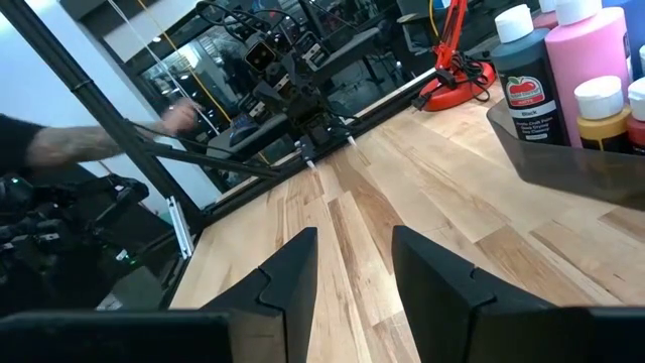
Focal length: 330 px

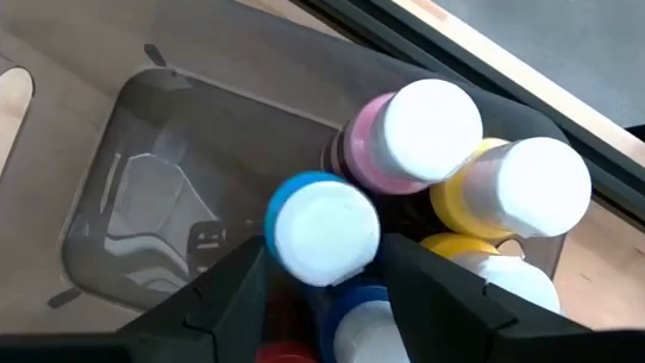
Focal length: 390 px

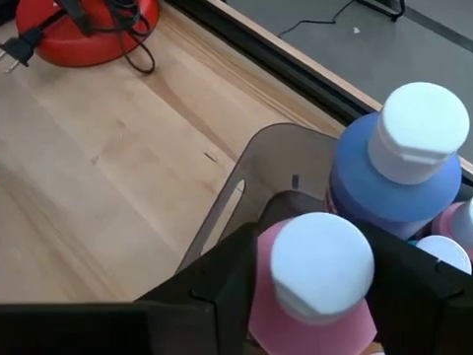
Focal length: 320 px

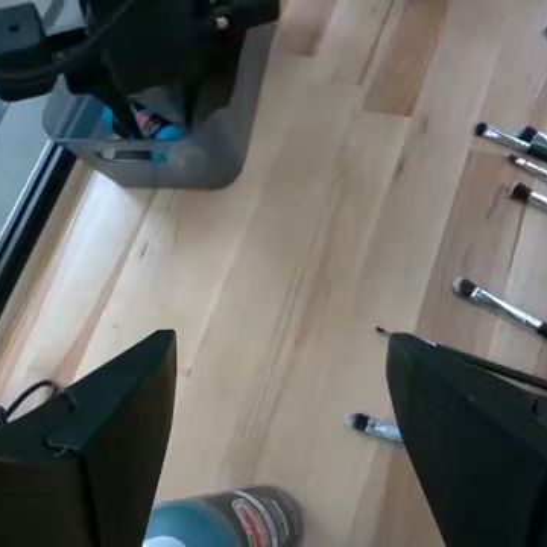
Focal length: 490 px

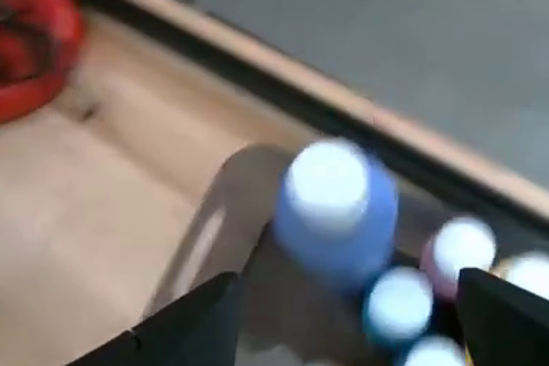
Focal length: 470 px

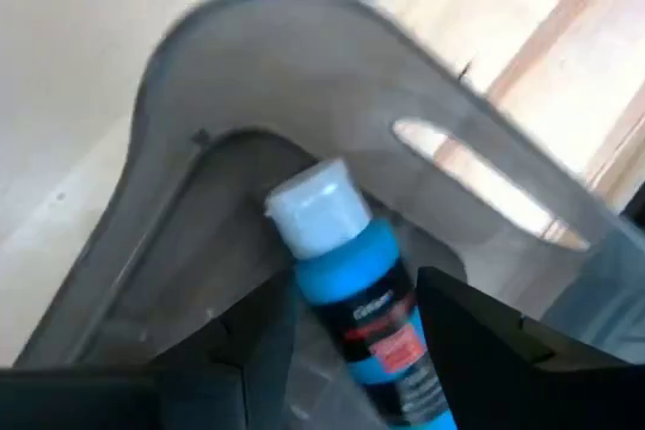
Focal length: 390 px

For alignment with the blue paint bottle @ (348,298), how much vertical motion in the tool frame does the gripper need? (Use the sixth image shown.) down by 0.5 cm
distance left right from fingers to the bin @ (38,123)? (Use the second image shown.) left by 14.4 cm
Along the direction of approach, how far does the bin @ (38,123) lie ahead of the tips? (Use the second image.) 10.0 cm
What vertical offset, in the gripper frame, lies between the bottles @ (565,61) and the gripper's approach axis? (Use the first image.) up by 5.5 cm
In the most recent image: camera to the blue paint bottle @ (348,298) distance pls 10.9 cm
